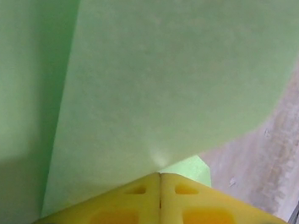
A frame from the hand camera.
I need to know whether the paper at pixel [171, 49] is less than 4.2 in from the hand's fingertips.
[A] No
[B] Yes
B
